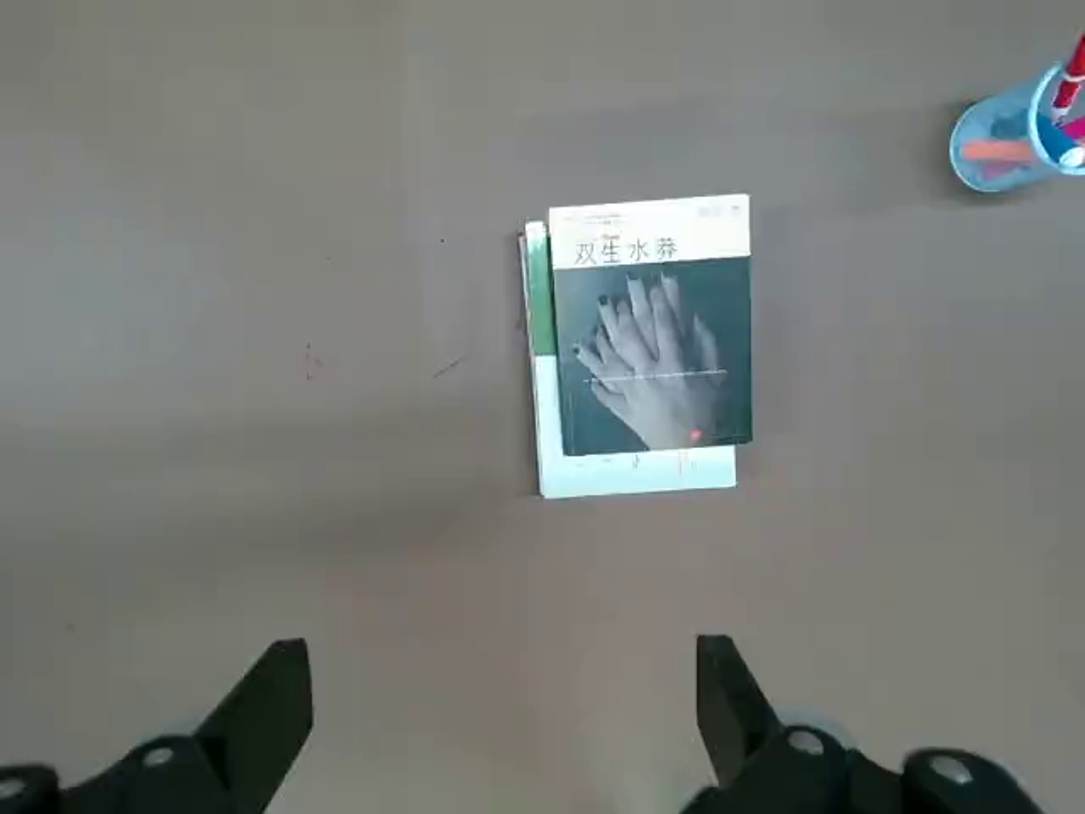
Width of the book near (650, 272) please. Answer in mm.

Looks like 162 millimetres.

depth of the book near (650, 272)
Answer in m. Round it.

Close to 0.54 metres.

